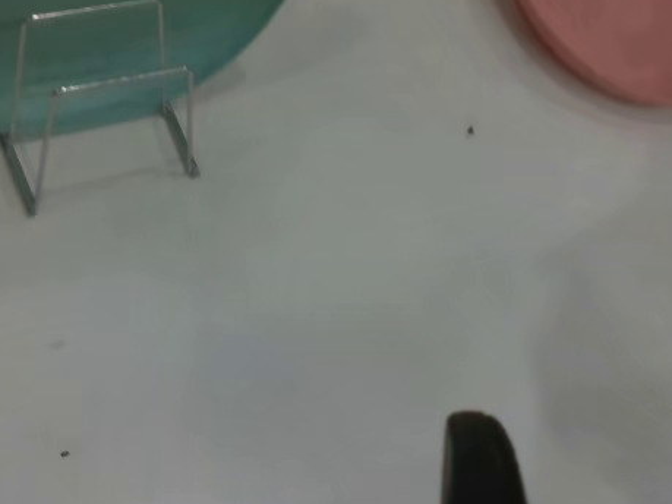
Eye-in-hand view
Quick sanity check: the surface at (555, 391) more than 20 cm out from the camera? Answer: Yes.
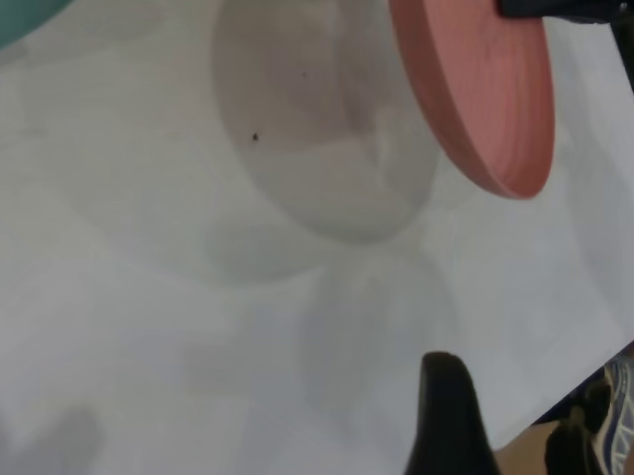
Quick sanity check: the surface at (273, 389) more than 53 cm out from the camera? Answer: No.
